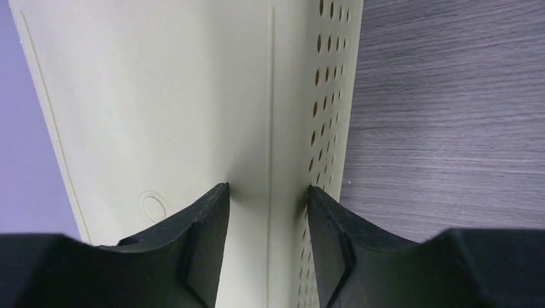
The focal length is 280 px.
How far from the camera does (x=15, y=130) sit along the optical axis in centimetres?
31.6

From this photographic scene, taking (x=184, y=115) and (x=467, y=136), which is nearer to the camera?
(x=184, y=115)

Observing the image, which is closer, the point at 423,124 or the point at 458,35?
the point at 458,35

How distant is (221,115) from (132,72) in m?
0.057

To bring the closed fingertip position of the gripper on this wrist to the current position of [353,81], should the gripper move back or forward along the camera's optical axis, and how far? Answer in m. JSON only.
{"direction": "forward", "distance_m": 0.026}

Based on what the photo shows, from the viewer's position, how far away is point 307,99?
111mm

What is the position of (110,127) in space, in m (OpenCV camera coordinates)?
(-0.097, -0.017, 0.165)

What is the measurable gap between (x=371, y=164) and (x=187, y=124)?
0.410ft

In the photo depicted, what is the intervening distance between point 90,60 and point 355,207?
0.195 meters

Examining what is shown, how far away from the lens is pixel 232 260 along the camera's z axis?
15.7cm

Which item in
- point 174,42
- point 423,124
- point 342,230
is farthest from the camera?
point 423,124

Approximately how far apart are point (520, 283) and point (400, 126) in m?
0.158

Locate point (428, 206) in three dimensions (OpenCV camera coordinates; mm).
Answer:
(105, 34, 185)

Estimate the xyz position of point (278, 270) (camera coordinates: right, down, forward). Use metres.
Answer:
(0.003, 0.059, 0.142)

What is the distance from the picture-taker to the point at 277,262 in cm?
14.0

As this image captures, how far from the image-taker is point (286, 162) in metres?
0.118

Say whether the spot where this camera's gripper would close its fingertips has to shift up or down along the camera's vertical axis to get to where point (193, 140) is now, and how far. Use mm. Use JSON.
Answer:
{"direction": "up", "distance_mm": 26}

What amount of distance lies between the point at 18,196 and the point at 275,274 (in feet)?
1.151

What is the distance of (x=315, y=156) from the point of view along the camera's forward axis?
13.3cm

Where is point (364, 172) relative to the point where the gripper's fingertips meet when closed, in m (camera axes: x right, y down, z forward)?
(0.067, -0.006, 0.047)

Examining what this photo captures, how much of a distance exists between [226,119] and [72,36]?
0.104m

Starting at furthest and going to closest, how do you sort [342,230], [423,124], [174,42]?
[423,124] > [174,42] > [342,230]

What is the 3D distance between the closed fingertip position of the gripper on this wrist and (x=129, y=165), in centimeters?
8.9

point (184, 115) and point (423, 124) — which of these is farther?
point (423, 124)

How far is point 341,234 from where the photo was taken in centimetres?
7.8

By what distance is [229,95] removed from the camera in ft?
0.390

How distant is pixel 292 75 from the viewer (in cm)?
10.5
